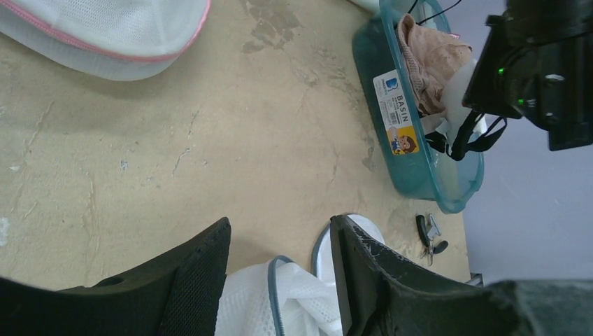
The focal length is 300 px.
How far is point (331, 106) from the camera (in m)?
0.43
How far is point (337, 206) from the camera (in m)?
0.41
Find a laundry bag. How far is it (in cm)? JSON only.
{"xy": [116, 38], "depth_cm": 17.1}
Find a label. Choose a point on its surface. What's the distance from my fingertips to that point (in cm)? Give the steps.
Where the fingertips would meet: pixel (285, 221), depth ≈ 14.8 cm
Label: pixel (396, 115), depth ≈ 44.9 cm
Ahead = object depth - fingertip depth = 44.9 - 14.8 = 30.1 cm
Right of the fingertips ≈ 15.0 cm
Down from the fingertips ≈ -10.7 cm
Distance = √(ahead² + right² + down²) = √(30.1² + 15.0² + (-10.7)²) = 35.3 cm
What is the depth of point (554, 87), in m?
0.21
